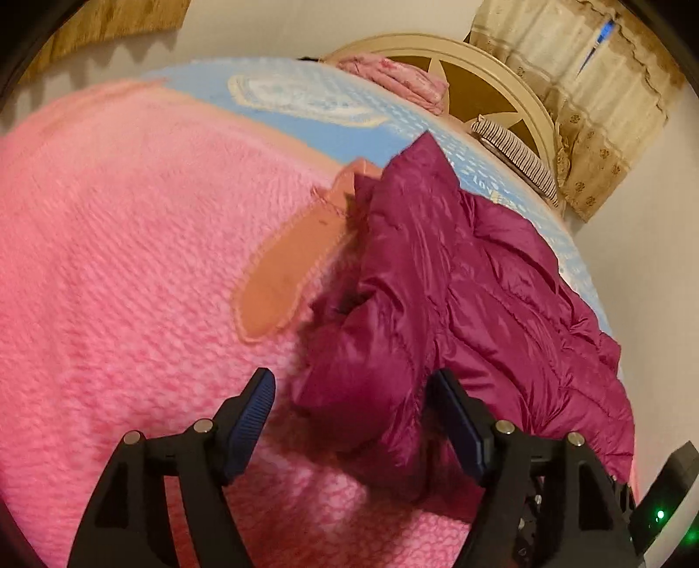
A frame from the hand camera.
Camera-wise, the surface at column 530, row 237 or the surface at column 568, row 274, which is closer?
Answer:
the surface at column 530, row 237
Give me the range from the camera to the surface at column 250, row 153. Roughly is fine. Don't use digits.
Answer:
twenty-three centimetres
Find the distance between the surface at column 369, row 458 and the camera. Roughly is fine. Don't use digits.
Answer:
ten centimetres
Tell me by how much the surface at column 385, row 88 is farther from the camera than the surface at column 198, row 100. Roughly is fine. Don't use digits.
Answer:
seventy centimetres
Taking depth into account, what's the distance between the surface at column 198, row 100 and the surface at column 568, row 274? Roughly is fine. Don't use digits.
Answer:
eighty-five centimetres
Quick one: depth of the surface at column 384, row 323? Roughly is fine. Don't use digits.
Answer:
ten centimetres
